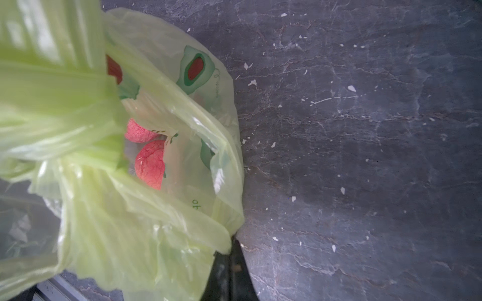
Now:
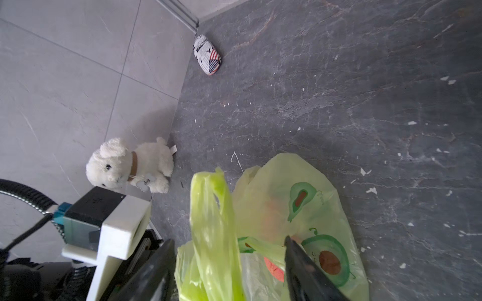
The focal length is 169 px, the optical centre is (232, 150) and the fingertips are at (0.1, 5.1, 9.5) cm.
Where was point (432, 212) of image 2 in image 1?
[294, 91]
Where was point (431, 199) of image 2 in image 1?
[294, 80]
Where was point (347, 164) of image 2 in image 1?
[233, 61]
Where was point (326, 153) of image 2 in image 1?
[214, 53]
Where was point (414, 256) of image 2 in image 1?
[281, 133]
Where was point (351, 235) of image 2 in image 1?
[238, 130]
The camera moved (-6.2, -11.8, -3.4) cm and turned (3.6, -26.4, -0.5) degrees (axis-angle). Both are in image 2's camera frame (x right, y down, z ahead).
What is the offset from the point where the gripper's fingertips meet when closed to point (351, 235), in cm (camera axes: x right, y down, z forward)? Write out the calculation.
Same point in image 1: (238, 130)
Lens distortion: small
With the camera's turn undone = (238, 130) rotated by (-3.6, 26.4, 0.5) degrees = (323, 139)
Parallax in y = 139 - 235 = -96 px
Pixels from centre = 139 - 150 = -11 px
Depth = (focal length · move down - pixels from centre · move ahead) / parallax = (169 · (-11.8) - (-11) · (-3.4)) / (-96) = (-1994.2 - 37.4) / (-96) = -2031.6 / (-96) = 21.2 cm
Right of the camera ≈ 15.1 cm
Down from the camera ≈ 10.0 cm
Offset = (right, down, depth) - fingertips = (15.1, 10.0, 21.2) - (0.1, 5.1, 9.5) = (15.0, 4.9, 11.7) cm
Is that point where the fingertips would close? no
